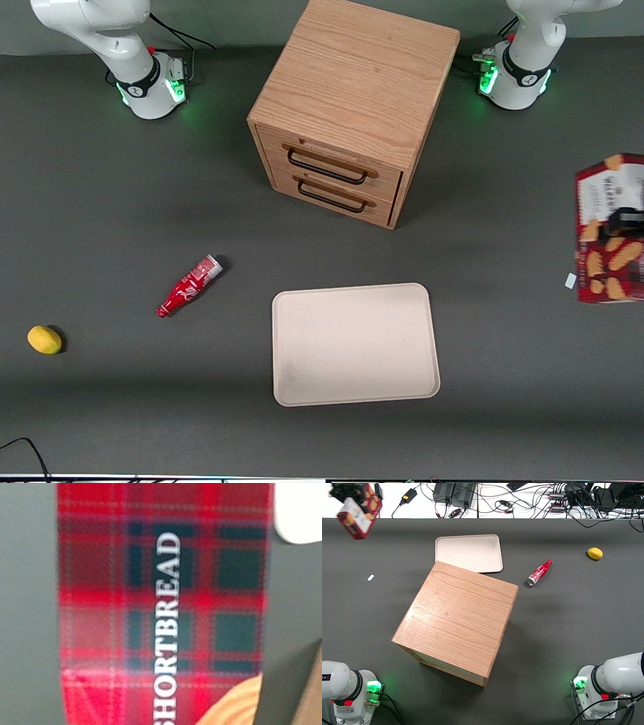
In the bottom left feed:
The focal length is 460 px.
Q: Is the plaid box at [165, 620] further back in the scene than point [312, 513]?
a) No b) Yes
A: a
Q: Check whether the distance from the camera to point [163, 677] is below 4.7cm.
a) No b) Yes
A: a
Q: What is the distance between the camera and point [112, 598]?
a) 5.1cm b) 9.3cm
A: b
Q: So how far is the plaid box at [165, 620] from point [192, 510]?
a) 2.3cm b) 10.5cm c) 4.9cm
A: a
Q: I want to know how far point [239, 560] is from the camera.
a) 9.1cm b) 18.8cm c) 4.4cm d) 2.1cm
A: a
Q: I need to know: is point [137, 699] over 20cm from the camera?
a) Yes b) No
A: b
